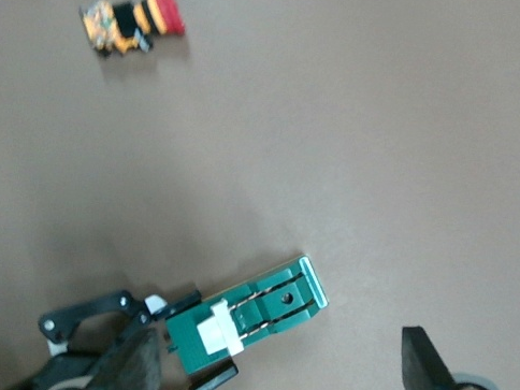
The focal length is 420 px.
is the load switch near x=257, y=314 on the gripper's right side
[1] No
[2] Yes
1
how far away is the load switch near x=257, y=314 from the camera in this shot
[1] 12.9cm
[2] 31.5cm
[3] 49.3cm
[4] 20.1cm
2
